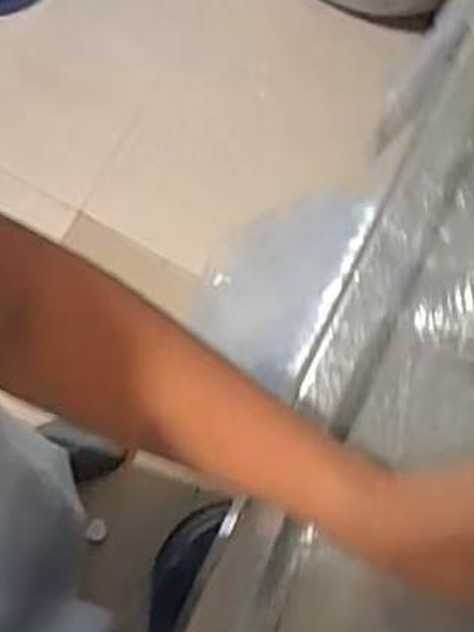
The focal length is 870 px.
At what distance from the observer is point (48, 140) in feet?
6.051

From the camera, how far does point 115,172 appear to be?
1837mm

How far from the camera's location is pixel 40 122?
1835 millimetres

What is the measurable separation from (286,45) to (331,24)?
0.382 ft

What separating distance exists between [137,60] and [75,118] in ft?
0.599

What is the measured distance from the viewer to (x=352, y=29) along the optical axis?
1.587 m

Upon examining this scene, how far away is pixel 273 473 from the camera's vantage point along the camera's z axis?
17.48 inches

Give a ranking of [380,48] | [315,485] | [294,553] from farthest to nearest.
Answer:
[380,48] → [294,553] → [315,485]

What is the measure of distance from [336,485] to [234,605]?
123 mm

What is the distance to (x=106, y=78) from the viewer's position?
181.6 centimetres

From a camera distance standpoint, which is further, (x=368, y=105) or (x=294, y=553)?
(x=368, y=105)

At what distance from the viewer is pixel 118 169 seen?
6.030 feet

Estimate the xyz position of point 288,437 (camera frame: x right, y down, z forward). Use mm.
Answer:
(25, 60, 448)

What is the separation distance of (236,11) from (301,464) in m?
1.457

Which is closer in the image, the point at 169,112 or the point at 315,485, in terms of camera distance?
the point at 315,485

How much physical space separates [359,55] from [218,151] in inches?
14.17

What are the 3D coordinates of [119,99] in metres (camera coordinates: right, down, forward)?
(-0.249, -0.462, 1.822)

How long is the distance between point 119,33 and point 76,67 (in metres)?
0.117

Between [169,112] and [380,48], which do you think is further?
[169,112]

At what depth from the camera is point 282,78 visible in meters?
1.728

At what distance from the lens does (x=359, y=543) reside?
45.3 cm

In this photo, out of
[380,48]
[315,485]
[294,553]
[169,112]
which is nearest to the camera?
[315,485]

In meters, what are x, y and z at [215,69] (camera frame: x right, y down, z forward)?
(-0.045, -0.509, 1.775)
